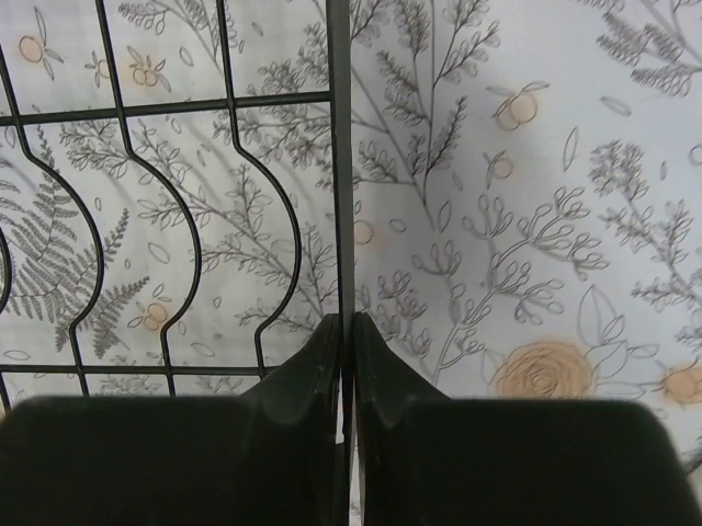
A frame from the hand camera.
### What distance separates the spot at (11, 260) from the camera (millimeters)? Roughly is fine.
180 millimetres

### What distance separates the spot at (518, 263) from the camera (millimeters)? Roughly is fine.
160 millimetres

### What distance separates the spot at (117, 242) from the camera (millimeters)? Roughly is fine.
173 millimetres

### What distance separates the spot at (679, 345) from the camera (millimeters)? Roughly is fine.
164 millimetres

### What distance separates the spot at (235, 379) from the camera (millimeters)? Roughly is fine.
189 millimetres

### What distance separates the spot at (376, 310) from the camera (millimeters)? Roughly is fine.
172 millimetres

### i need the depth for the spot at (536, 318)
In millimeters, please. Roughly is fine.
166 millimetres

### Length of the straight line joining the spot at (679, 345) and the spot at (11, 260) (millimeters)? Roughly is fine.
273 millimetres

